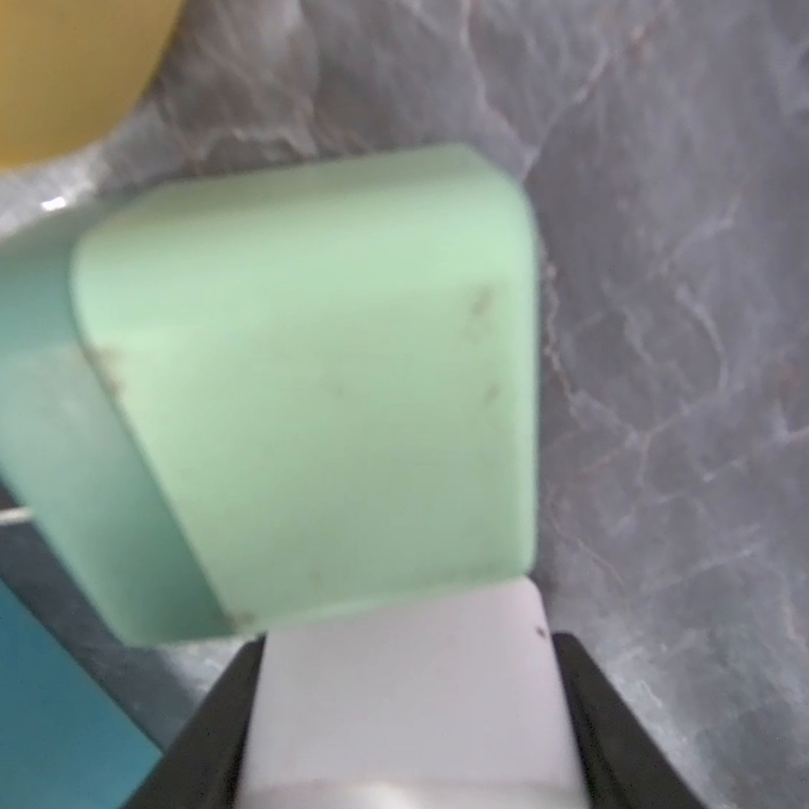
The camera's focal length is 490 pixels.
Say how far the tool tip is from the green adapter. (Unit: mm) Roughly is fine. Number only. 80
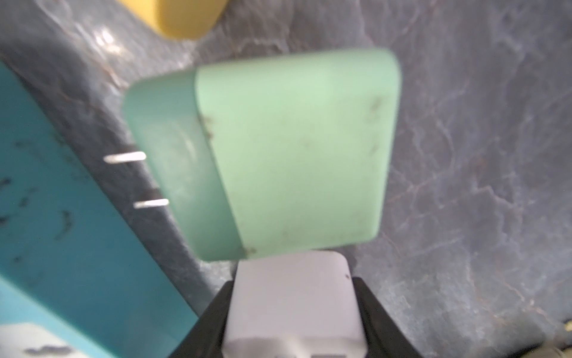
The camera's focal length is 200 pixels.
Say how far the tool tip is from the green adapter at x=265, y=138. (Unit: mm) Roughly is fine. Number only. 84
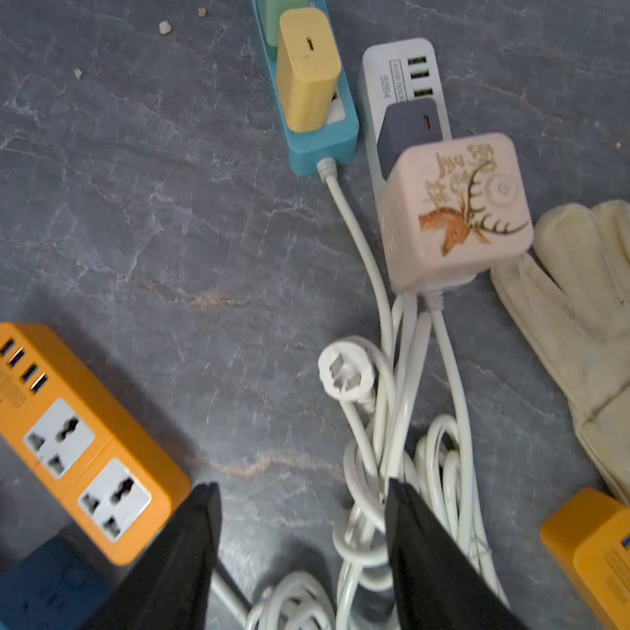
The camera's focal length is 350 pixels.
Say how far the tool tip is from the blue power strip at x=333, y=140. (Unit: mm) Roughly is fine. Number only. 209
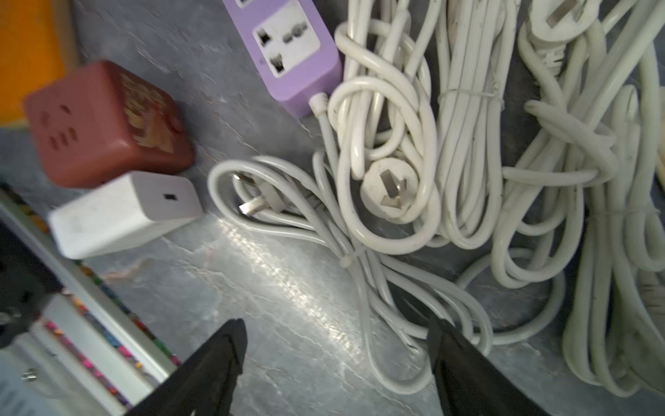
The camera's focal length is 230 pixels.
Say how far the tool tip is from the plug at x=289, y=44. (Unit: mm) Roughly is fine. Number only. 150
